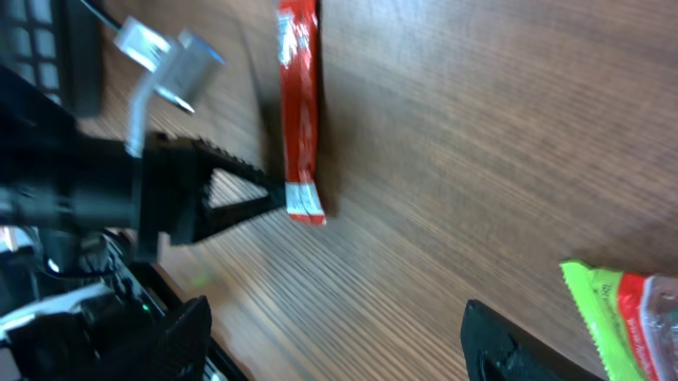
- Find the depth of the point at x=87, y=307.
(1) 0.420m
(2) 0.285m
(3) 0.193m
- 1
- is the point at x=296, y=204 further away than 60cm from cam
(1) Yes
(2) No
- 2
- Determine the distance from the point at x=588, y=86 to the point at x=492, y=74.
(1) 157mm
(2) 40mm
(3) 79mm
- 2
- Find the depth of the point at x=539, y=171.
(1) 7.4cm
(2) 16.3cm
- 2
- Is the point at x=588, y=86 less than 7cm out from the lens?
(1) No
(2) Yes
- 1
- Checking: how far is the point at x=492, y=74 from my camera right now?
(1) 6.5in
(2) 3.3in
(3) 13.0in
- 1
